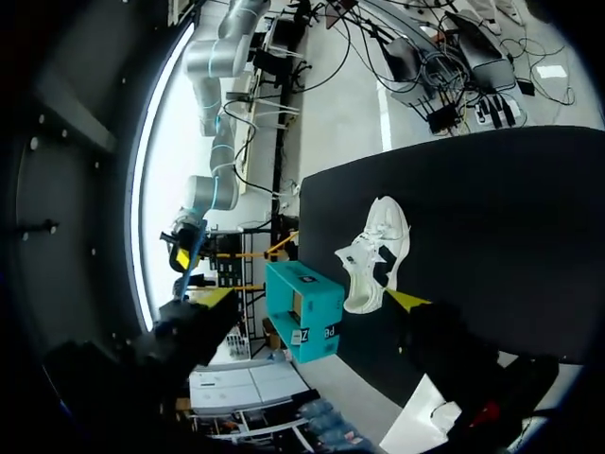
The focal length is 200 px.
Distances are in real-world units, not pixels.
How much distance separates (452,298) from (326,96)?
8.345 feet

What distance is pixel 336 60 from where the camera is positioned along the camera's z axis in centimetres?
191.4

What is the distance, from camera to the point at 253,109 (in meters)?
2.614

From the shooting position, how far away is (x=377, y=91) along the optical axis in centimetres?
139.6

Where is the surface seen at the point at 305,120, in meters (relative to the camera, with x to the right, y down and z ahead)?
(-0.019, -1.490, 2.649)

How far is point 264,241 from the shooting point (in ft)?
11.167

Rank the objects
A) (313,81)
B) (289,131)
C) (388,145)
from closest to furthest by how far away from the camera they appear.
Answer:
(388,145) → (313,81) → (289,131)

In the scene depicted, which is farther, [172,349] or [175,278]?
[175,278]

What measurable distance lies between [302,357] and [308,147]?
2498mm

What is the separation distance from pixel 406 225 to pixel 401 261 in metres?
0.087

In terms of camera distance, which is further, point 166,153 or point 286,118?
point 286,118

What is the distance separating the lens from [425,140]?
1.042 meters

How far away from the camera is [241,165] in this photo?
2947 mm

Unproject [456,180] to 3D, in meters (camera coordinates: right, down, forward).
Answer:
(0.294, -0.083, 0.306)

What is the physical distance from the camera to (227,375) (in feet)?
7.649

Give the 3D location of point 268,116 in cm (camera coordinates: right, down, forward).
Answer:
(-71.1, -196.7, 329.6)

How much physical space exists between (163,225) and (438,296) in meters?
3.395

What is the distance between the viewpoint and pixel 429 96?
817 mm

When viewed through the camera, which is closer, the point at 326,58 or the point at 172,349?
the point at 172,349

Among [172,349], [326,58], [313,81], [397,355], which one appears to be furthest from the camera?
[313,81]

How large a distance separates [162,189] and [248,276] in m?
2.071

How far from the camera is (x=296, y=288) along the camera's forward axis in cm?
60.3

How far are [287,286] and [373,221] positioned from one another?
66.6 centimetres
